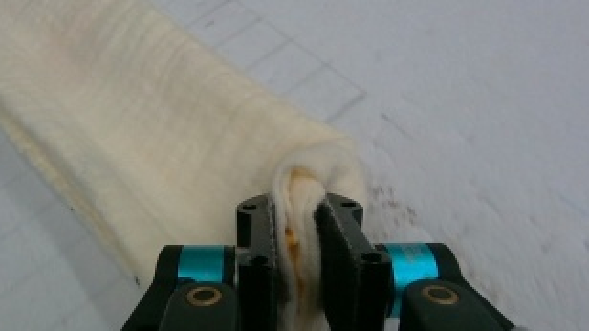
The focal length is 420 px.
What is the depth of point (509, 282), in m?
0.105
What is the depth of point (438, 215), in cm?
11.7
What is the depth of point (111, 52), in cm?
17.0
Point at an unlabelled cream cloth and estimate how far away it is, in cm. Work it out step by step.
Position in the image: (157, 138)
Opposite edges: (73, 206), (228, 64)
Apparent span = √((228 - 73)² + (206 - 64)²) = 210 px
True span ≈ 7.3 cm
Distance = focal length · true span / apparent span = 420 · 7.3 / 210 = 14.6 cm
